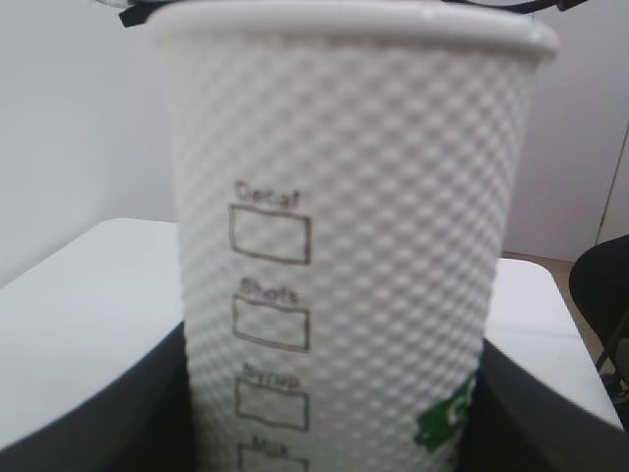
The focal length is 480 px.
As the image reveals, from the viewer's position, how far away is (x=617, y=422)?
0.365m

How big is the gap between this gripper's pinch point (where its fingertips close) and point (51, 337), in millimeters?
399

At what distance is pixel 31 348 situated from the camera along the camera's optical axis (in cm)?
41.9

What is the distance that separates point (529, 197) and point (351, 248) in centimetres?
164.6

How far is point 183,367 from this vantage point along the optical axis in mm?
93

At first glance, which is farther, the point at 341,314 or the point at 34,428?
the point at 34,428

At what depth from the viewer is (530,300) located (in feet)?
1.700

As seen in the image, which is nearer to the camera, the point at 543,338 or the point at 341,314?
the point at 341,314

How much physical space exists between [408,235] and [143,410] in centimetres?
5.0

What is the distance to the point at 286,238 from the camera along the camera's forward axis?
69 millimetres

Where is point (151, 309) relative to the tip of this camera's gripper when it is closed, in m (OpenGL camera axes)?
(-0.163, -0.057, -0.360)

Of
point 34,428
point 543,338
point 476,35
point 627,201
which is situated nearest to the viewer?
point 476,35

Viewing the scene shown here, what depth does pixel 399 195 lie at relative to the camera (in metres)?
0.066

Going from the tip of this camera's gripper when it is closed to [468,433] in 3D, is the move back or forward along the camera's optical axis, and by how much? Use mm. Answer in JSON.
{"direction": "back", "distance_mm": 29}

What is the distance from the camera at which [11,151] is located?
0.508 metres

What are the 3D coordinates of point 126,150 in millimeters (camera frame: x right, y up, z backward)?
(-266, 98, -688)

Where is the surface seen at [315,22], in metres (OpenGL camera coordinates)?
(0.000, 0.024, -0.059)

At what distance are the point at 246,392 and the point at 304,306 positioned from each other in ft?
0.066

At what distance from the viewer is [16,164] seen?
0.518 metres

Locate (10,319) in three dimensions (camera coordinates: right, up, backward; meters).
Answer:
(-0.284, -0.092, -0.456)

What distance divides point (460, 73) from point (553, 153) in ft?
5.279

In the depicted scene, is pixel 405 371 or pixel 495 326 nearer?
pixel 405 371

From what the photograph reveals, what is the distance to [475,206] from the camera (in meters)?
0.071

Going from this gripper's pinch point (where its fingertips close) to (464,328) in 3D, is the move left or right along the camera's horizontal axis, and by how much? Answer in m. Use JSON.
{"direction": "right", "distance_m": 0.022}

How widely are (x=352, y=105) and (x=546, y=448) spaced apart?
0.052 metres

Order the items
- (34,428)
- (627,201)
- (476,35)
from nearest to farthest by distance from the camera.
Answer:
(476,35) → (34,428) → (627,201)

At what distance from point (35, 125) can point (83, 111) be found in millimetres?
74
